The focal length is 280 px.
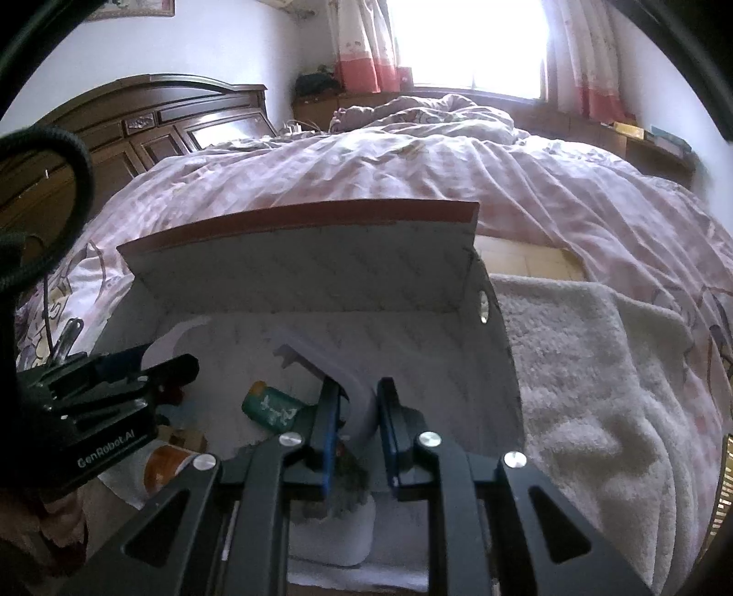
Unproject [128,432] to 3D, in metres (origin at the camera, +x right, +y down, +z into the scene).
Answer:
(-0.095, 0.050, 0.082)

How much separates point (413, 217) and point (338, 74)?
8.235ft

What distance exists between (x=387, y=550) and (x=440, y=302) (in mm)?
153

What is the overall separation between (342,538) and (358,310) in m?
0.148

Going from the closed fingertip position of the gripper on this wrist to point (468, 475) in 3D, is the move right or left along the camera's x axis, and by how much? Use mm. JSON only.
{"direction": "right", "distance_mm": 29}

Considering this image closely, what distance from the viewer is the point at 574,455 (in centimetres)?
10.9

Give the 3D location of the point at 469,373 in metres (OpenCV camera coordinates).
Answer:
(0.069, 0.036, 0.155)

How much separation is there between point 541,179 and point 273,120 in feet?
6.371

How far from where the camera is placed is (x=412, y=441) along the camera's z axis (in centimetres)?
7.9

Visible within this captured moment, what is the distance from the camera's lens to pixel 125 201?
43.3cm

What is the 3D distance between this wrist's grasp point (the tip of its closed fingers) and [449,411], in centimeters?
5.8

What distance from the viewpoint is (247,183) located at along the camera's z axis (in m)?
0.428

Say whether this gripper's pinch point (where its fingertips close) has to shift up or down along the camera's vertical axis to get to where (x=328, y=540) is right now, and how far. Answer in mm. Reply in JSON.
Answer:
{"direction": "down", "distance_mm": 63}

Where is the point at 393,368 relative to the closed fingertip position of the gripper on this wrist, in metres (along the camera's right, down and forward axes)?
(0.023, -0.003, 0.039)

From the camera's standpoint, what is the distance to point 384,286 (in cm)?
17.9

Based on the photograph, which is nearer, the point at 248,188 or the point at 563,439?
the point at 563,439

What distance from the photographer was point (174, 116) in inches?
34.03

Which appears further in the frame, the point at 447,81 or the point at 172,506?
the point at 447,81

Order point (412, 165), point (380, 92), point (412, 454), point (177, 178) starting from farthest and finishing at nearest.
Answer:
point (380, 92), point (177, 178), point (412, 165), point (412, 454)

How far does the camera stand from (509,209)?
0.887ft

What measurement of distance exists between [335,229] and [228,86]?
5.657 feet

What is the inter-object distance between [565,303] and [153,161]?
1253 millimetres

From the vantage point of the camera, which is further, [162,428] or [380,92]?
[380,92]

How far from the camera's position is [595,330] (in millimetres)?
154

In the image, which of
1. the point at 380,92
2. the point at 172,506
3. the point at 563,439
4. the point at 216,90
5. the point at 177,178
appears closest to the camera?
the point at 172,506

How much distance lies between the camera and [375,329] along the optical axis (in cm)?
19.0

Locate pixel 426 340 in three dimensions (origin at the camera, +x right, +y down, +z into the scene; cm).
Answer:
(4.7, 1.8, 17.8)
